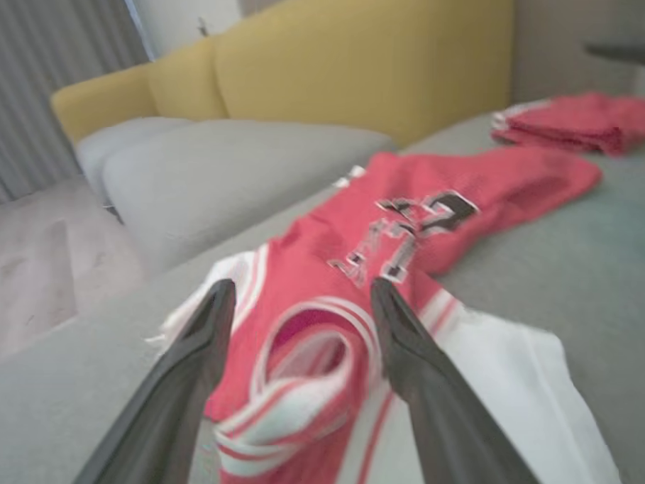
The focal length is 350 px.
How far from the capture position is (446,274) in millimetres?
265

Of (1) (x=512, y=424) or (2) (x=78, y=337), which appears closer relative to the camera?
(1) (x=512, y=424)

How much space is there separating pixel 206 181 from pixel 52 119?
3063 millimetres

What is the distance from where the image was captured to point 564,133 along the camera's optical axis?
0.41 m

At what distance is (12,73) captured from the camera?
100.33 inches

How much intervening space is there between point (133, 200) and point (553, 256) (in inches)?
32.51

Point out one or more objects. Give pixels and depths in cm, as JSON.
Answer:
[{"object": "yellow backrest", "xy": [358, 62], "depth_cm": 84.8}, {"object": "red jersey", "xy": [449, 182], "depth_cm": 34.1}, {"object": "white sleeve", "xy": [521, 389], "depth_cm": 17.4}]

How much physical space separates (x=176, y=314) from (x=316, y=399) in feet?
0.64

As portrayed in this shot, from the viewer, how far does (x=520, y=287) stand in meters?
0.24

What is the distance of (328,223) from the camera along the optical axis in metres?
0.35

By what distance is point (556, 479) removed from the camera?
14.4 cm

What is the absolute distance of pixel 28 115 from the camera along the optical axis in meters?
2.67

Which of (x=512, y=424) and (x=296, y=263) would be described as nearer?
(x=512, y=424)

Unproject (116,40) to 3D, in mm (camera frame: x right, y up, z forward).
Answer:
(-1778, 1747, 2921)

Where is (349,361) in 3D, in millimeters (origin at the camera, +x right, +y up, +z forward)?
(11, -50, 142)

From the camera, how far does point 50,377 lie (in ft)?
0.86

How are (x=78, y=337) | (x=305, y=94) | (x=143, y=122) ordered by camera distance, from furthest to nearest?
(x=143, y=122), (x=305, y=94), (x=78, y=337)

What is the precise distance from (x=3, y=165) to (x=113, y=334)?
345.2cm
